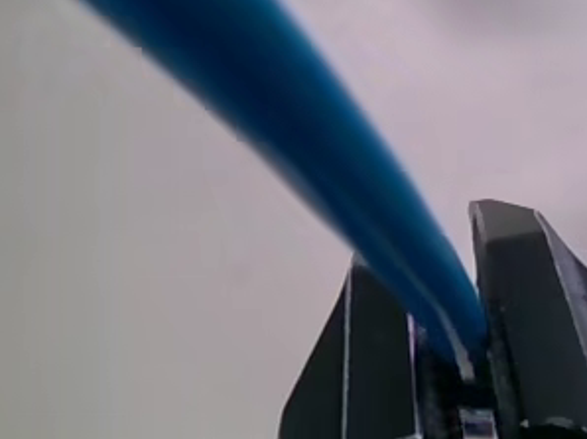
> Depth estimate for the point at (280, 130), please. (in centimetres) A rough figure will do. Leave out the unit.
5
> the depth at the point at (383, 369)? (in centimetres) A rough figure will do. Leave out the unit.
7
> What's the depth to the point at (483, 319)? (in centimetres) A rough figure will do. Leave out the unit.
7
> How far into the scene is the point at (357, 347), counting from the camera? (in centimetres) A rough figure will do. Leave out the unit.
7
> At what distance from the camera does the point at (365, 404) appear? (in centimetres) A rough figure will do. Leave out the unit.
7
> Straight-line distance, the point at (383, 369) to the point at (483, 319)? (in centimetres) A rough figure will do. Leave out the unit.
1
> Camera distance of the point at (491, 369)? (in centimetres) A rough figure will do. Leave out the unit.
7
